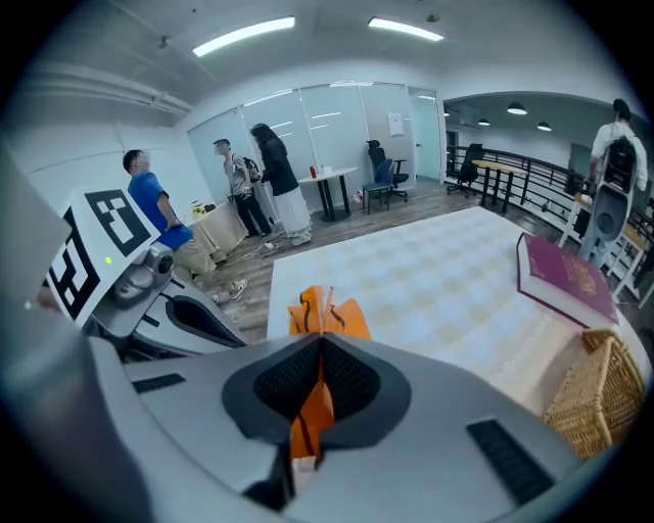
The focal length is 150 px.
(1) Please verify whether the lens is less than 0.19 ft from the orange wrapper near (324, 314).
(A) No (B) Yes
Solution: A
(2) Estimate how far from the lens the spot at (416, 217) is.
(A) 4.0 ft (B) 12.1 ft (C) 7.0 ft (D) 2.3 ft
Solution: C
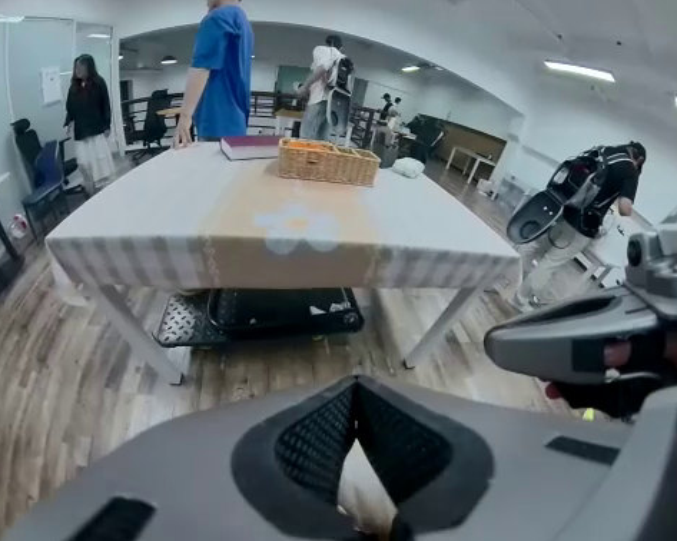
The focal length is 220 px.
(3) Please verify whether the lens is less than 1 ft from the black rack near (258, 312).
(A) No (B) Yes
Solution: A
(4) Estimate how far from the lens the spot at (359, 251) is.
(A) 1.0 ft (B) 1.9 ft (C) 1.4 ft
Solution: C
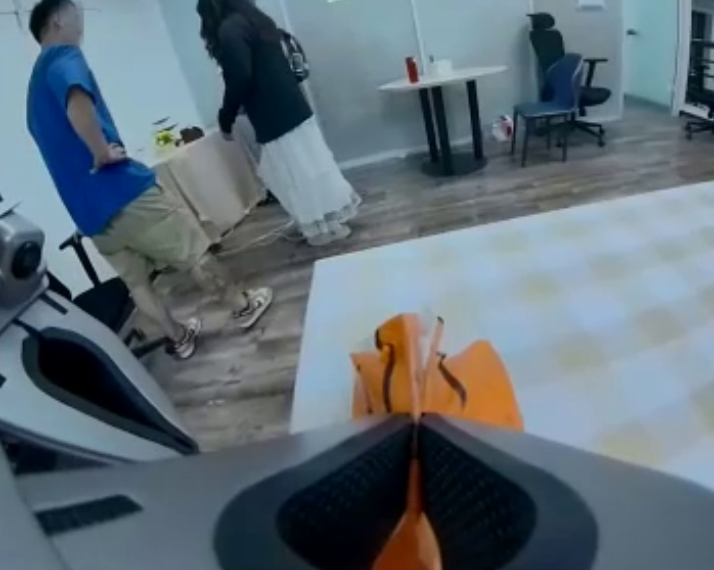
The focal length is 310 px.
(5) Please verify whether the lens is less than 0.2 ft from the orange tissue pouch near (428, 374).
(A) Yes (B) No
Solution: B
(6) Estimate how far from the lens the spot at (508, 35) is.
(A) 7.0 ft (B) 14.1 ft
Solution: A
